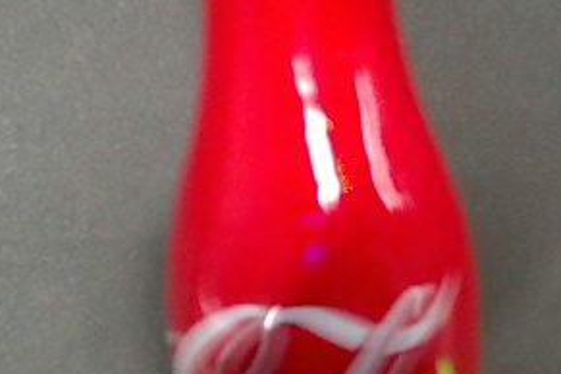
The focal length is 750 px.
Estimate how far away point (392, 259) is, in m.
0.108
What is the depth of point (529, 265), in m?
0.153
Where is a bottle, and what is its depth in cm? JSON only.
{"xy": [322, 295], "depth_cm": 10.6}
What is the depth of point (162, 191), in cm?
13.6
